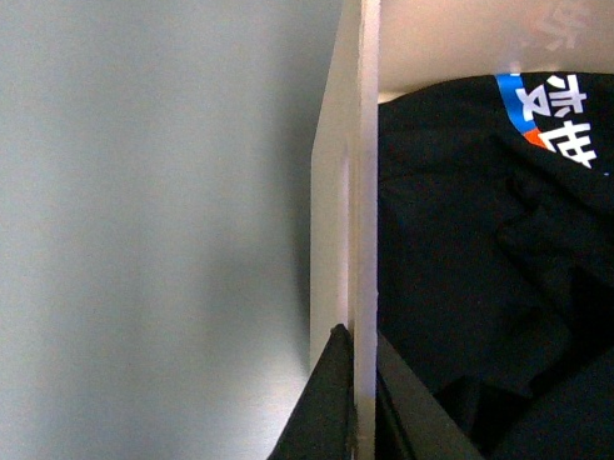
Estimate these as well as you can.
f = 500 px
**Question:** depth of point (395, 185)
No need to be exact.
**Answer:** 29 centimetres from the camera.

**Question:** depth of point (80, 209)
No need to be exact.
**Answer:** 35 centimetres from the camera.

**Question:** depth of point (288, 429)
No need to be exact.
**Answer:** 7 centimetres from the camera.

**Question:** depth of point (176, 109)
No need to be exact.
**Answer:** 36 centimetres from the camera.

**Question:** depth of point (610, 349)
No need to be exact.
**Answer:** 27 centimetres from the camera.

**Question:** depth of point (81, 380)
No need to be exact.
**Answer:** 33 centimetres from the camera.

